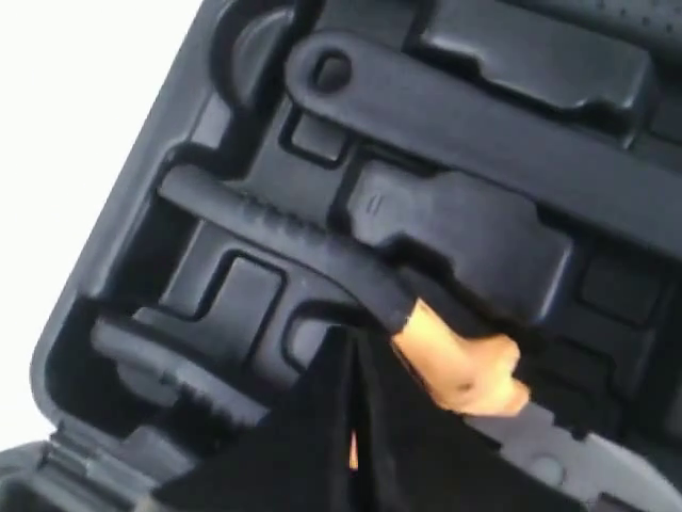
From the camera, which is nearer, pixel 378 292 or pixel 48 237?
pixel 378 292

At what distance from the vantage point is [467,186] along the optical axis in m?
0.122

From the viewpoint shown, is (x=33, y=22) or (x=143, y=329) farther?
(x=33, y=22)

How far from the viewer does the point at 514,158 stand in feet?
0.400

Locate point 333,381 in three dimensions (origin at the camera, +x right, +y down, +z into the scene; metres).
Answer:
(-0.001, 0.025, 0.090)

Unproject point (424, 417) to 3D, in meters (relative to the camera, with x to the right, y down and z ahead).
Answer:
(0.013, 0.027, 0.079)

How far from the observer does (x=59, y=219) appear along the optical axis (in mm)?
167

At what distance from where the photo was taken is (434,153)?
124 millimetres

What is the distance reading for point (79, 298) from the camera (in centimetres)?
13.3

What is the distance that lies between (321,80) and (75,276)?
3.16 inches

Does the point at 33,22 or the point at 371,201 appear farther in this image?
the point at 33,22

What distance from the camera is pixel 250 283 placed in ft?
0.470

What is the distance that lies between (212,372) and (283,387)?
1.9 centimetres

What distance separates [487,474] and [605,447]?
6.6cm

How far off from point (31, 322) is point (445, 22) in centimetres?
14.7

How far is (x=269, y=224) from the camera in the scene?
0.123 meters

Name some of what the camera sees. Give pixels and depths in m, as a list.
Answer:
- pliers [458, 373]: 0.111 m

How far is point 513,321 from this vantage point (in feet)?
0.389
